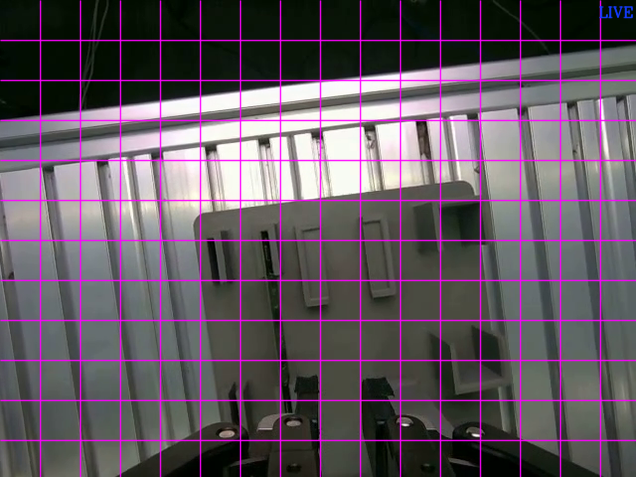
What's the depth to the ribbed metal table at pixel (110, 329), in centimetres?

28.8cm.

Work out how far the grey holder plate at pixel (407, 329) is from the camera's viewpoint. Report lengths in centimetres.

28.9cm.

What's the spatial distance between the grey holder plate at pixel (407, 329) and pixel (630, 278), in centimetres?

18.3cm.

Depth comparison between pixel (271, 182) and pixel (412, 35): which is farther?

Pixel (412, 35).

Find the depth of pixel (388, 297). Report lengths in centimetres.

28.8cm.

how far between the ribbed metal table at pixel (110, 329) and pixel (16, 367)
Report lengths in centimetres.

7.4cm.

